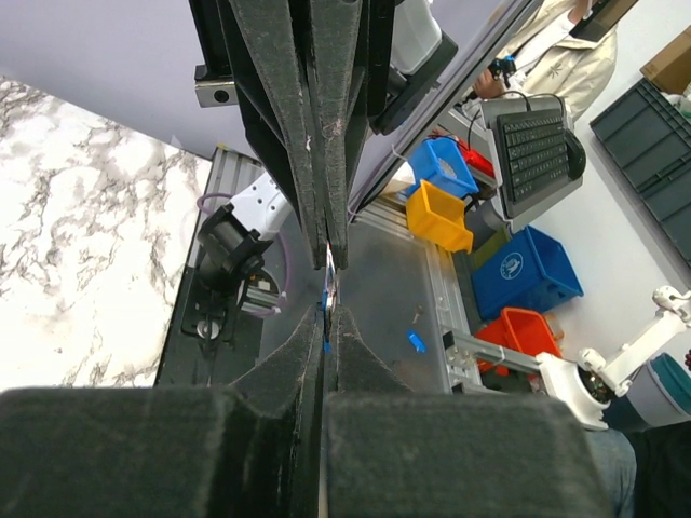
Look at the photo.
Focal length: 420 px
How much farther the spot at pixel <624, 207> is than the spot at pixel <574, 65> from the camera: 0.8 meters.
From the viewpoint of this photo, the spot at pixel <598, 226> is 2.3 meters away.
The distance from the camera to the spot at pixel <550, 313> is 2.4 meters.
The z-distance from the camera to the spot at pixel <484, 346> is 0.9 meters.
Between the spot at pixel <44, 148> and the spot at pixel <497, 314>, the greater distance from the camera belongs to the spot at pixel <497, 314>.
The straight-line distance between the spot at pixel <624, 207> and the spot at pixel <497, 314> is 0.9 meters.
